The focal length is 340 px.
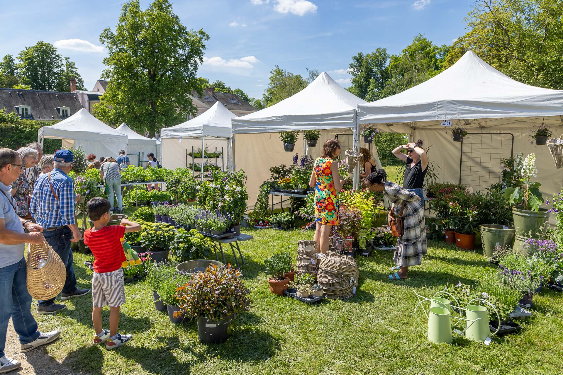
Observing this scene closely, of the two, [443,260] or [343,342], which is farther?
[443,260]

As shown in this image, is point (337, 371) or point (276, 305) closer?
point (337, 371)

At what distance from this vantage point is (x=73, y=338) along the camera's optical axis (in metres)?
3.25

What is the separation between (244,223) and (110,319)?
499 centimetres

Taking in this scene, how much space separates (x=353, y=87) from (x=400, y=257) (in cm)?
4098

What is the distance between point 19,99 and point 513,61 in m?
45.0

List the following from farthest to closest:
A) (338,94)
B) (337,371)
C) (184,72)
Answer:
(184,72)
(338,94)
(337,371)

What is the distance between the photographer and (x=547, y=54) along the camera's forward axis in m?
16.2

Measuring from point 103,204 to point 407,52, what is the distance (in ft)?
141

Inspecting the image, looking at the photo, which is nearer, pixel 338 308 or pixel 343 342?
pixel 343 342

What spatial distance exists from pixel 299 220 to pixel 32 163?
569 centimetres

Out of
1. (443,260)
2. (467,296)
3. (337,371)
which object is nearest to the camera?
(337,371)

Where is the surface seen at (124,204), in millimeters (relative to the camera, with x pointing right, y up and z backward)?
(-5031, -530, -10734)

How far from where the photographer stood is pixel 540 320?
11.1ft

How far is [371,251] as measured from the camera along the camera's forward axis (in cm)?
568

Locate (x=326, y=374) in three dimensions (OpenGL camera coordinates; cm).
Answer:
(36, -150, -269)

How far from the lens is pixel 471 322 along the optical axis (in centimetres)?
308

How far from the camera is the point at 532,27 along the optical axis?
58.1 ft

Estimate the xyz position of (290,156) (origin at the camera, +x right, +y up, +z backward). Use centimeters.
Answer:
(26, 92, -990)

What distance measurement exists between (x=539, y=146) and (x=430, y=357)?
6587mm

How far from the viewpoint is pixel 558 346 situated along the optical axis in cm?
298

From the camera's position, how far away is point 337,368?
2764 millimetres

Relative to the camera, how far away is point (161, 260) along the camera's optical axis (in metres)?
4.96
